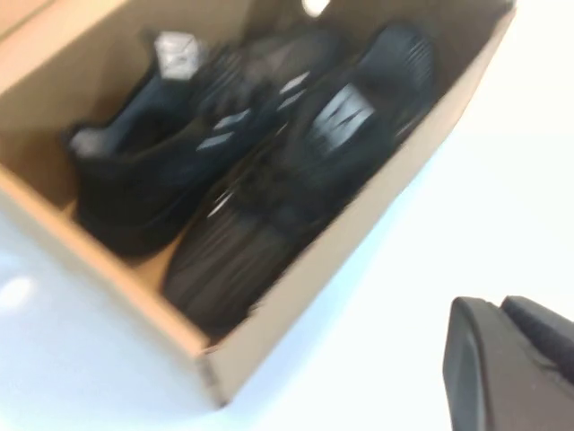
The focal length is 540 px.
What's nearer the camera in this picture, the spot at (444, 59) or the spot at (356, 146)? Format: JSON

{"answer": "spot at (356, 146)"}

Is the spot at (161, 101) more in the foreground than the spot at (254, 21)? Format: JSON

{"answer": true}

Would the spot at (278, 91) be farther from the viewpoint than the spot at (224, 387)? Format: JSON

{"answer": true}

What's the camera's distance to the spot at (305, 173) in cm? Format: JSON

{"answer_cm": 36.2}

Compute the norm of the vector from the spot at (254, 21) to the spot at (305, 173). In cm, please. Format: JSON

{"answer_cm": 21.4}

